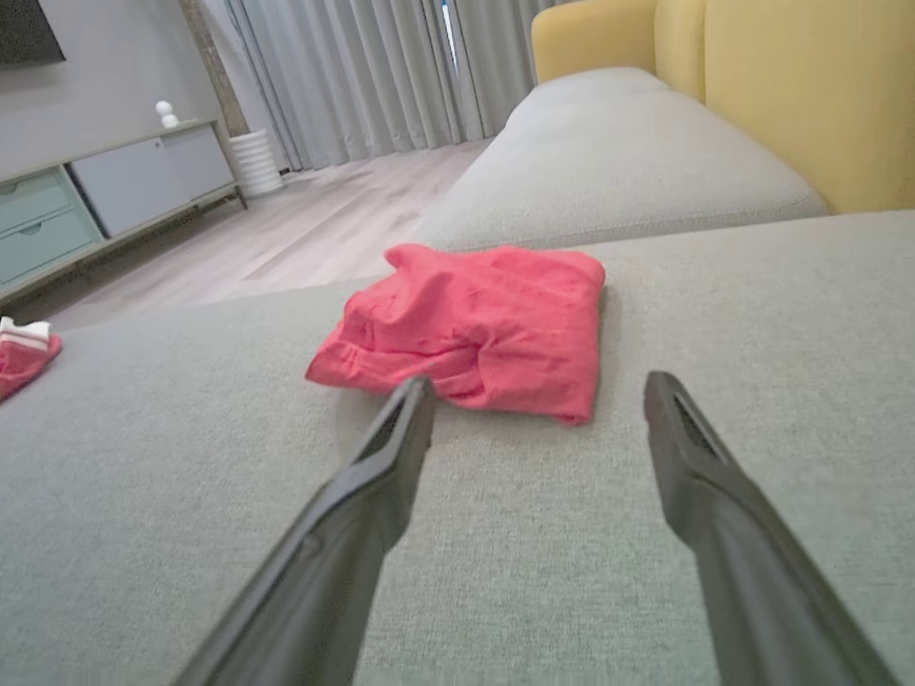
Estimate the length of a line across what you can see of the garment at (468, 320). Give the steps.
Actual span ≈ 13.3 cm
Edge pixels: (349, 301), (598, 342)
Apparent span = √((598 − 349)² + (342 − 301)²) = 252 px
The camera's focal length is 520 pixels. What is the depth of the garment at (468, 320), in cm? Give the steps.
Distance from the camera = focal length × actual span / apparent span = 520 × 13.3 / 252 = 27.4 cm
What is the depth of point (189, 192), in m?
2.53
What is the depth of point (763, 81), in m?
0.91
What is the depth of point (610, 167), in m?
0.73
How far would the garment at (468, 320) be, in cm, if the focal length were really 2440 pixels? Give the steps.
Distance from the camera = focal length × actual span / apparent span = 2440 × 13.3 / 252 = 128.8 cm
